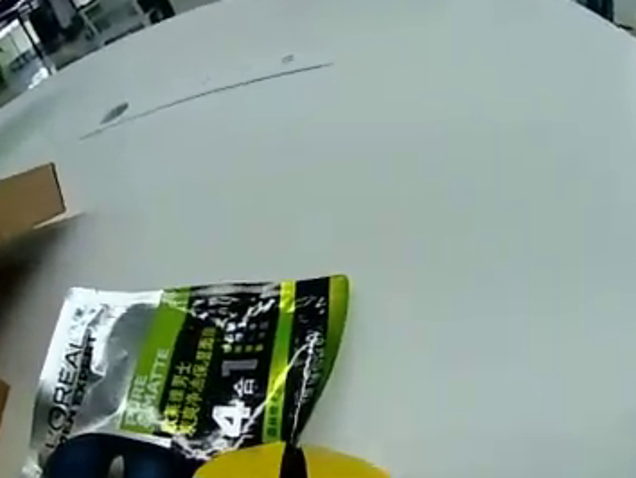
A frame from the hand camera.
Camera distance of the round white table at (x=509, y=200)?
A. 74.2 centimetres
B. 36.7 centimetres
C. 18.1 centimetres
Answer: C. 18.1 centimetres
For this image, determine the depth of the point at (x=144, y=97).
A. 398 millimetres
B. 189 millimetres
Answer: A. 398 millimetres
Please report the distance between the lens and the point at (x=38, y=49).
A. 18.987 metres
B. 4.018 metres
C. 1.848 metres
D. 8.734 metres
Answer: B. 4.018 metres
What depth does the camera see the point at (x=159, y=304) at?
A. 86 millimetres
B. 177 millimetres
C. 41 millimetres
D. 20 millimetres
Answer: B. 177 millimetres
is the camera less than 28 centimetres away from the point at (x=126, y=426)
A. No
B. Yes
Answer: B. Yes
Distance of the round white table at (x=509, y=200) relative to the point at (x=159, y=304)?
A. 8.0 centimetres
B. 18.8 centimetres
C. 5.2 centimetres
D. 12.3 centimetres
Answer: B. 18.8 centimetres
